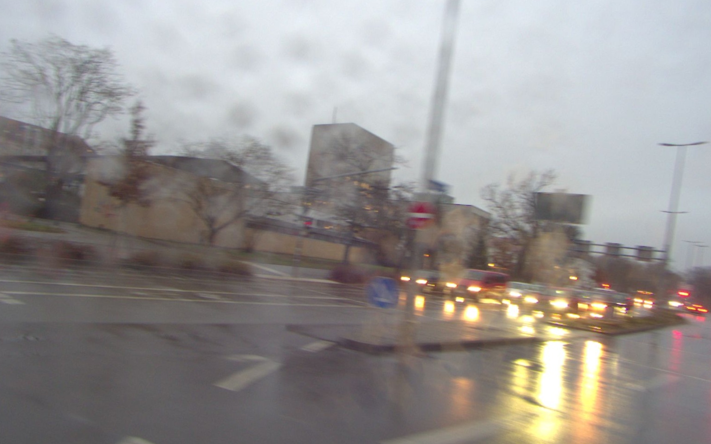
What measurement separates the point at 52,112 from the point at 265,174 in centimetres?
2696

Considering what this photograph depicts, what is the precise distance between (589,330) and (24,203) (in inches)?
1851

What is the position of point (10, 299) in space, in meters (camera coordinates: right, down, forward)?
(-6.18, 1.34, 7.83)

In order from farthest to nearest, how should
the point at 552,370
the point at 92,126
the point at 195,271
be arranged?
1. the point at 92,126
2. the point at 195,271
3. the point at 552,370

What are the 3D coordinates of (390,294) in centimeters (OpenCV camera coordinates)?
(64, 133, 860)

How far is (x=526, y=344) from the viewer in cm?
1167

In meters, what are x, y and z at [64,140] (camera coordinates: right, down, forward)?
(-27.80, -7.45, 42.91)

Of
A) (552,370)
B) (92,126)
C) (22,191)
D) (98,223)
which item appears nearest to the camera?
(552,370)

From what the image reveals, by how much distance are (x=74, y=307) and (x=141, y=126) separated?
40.6ft

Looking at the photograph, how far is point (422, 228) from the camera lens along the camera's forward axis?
9.40 m

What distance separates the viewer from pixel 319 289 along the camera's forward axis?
8751 mm

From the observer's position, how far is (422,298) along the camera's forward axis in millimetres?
8608

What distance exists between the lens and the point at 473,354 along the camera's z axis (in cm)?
901

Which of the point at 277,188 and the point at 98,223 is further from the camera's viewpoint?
the point at 98,223

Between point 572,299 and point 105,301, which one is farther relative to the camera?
point 572,299

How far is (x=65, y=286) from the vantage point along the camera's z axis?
10269mm

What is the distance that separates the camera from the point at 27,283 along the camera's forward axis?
977 cm

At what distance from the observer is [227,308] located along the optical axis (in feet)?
34.4

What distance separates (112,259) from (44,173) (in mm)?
31609

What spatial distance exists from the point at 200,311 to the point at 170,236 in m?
30.4

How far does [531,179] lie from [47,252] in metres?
72.1

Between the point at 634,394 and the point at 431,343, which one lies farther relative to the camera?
the point at 431,343

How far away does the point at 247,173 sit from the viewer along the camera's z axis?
29.5 meters
